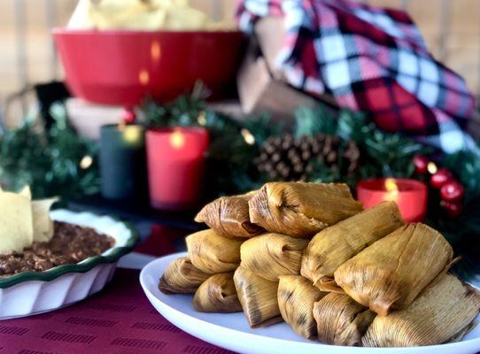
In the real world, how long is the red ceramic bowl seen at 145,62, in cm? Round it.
24 centimeters.
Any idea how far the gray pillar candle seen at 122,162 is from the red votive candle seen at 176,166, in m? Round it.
0.08 meters or so.
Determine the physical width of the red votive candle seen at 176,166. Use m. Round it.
About 0.07 meters, judging by the image.
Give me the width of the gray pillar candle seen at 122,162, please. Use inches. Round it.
Something like 2 inches.
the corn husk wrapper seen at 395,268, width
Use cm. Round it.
About 6 centimeters.
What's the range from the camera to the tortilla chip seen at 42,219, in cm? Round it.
I'd estimate 106 centimeters.
